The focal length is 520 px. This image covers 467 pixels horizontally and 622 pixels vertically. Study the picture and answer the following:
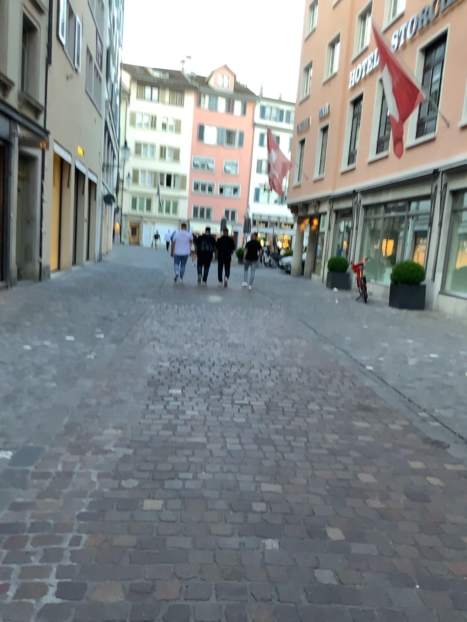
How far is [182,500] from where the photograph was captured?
8.05 ft

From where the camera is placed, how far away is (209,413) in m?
3.76

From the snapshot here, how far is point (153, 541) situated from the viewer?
2.11m

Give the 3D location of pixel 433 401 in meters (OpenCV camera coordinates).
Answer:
(1.74, 0.84, 4.50)

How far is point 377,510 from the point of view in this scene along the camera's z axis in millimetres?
2475

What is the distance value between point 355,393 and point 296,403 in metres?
0.74

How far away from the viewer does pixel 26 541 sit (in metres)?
2.06

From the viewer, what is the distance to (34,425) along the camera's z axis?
133 inches

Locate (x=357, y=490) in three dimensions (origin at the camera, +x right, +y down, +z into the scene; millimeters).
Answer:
(645, 964, 2668)

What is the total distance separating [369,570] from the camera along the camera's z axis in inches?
79.0

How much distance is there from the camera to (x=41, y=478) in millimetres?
2619

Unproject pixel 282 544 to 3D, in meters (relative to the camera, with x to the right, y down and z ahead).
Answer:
(0.21, 0.99, 2.14)

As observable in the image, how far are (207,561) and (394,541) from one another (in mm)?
823

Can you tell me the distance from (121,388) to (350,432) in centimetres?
186

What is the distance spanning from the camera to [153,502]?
95.2 inches

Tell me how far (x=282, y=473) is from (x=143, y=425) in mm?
1074
